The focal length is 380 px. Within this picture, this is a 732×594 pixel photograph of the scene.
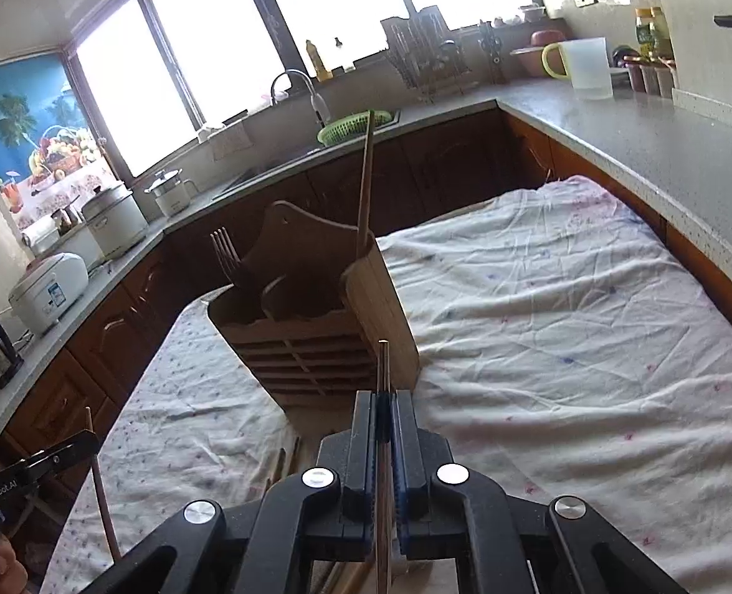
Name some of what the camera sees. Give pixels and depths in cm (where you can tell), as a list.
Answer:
- metal fork (227,252)
- thin grey metal chopstick (383,498)
- white rice cooker (50,292): 96.6 cm

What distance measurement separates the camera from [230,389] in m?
0.417

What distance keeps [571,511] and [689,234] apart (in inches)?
14.16

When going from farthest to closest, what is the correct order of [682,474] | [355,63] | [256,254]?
[355,63] > [256,254] > [682,474]

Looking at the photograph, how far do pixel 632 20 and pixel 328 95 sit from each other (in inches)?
49.99

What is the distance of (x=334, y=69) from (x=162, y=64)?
3.185 ft

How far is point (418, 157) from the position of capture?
1155mm

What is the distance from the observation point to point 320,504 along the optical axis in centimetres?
7.2

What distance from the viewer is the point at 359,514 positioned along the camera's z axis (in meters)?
0.071

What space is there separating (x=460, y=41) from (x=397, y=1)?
1.382ft

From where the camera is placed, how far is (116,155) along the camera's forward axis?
1.825 metres

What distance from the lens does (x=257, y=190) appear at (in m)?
1.313

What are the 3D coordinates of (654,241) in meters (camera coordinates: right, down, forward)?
(0.310, -0.061, 0.325)

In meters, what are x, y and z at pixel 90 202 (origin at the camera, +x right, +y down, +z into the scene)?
(-1.140, -0.390, 1.248)

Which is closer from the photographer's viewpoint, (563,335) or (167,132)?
(563,335)

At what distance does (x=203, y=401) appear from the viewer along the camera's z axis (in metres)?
0.420

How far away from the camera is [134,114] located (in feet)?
5.662

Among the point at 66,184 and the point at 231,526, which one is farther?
the point at 66,184
